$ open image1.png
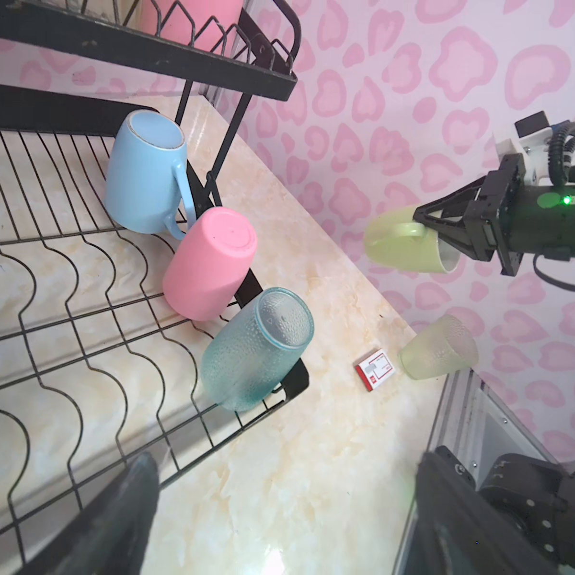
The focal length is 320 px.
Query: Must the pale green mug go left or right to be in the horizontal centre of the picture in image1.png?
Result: Left.
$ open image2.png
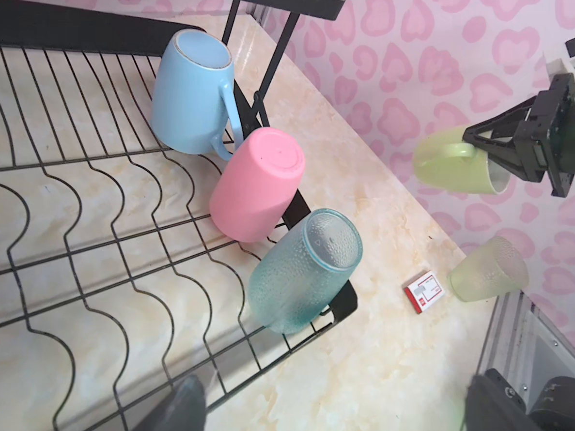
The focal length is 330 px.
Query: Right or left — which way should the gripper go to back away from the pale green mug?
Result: Left.
